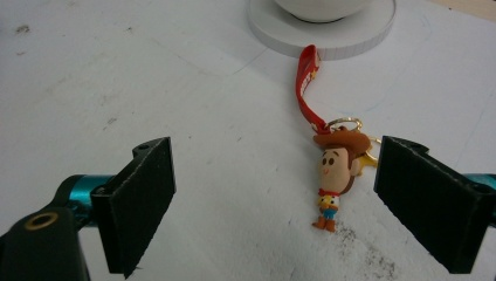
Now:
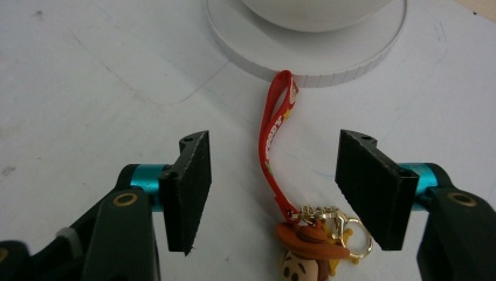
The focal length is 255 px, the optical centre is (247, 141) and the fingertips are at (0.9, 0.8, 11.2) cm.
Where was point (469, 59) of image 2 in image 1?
[449, 37]
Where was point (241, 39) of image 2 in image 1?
[276, 30]
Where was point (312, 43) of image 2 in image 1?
[328, 29]
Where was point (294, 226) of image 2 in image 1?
[327, 134]
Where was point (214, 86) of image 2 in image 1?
[258, 63]
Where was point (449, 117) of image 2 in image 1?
[439, 74]
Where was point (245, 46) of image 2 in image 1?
[279, 34]
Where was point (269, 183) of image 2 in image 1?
[303, 107]
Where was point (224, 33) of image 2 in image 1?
[262, 28]
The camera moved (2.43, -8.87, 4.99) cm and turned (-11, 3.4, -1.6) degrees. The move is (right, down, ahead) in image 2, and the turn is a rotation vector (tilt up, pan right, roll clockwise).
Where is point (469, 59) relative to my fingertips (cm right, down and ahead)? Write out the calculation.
Same point in image 1: (449, 37)
Lens distortion: small
With the camera's turn undone = (449, 37) rotated by (11, -3.4, 1.6) degrees = (447, -13)
Shift in y = -13 − 59 = -72 px
Pixels from centre = -13 − 141 = -154 px
Depth = (focal length × move down − pixels from centre × move ahead) ÷ shift = (255 × (-8.87) − (-154) × 4.99) ÷ (-72) = (-2261.85 − (-768.46)) ÷ (-72) = -1493.39 ÷ (-72) = 20.7 cm
Right of the camera ≈ 18.3 cm
Down from the camera ≈ -6.7 cm
From the fingertips = (right, down, depth) − fingertips = (18.3, -6.7, 20.7) − (0.9, 0.8, 11.2) = (17.4, -7.5, 9.5) cm
If I closed now, would that point be between the fingertips? no
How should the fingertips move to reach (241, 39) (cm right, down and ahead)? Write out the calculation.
Same point in image 1: (276, 30)
Lens distortion: small
With the camera's turn undone = (276, 30) rotated by (11, -3.4, 1.6) degrees = (267, -33)
Shift in y = -33 − 39 = -72 px
Pixels from centre = -33 − 141 = -174 px
Depth = (focal length × move down − pixels from centre × move ahead) ÷ shift = (255 × (-8.87) − (-174) × 4.99) ÷ (-72) = (-2261.85 − (-868.26)) ÷ (-72) = -1393.59 ÷ (-72) = 19.4 cm
Right of the camera = (x − centre x) × depth ÷ focal length = (241 − 247) × 19.4 ÷ 255 = -0.5 cm
Down from the camera = (y − centre y) × depth ÷ focal length = (39 − 141) × 19.4 ÷ 255 = -7.8 cm
From the fingertips = (right, down, depth) − fingertips = (-0.5, -7.8, 19.4) − (0.9, 0.8, 11.2) = (-1.4, -8.6, 8.2) cm
If I closed now, would that point be between the fingertips? no
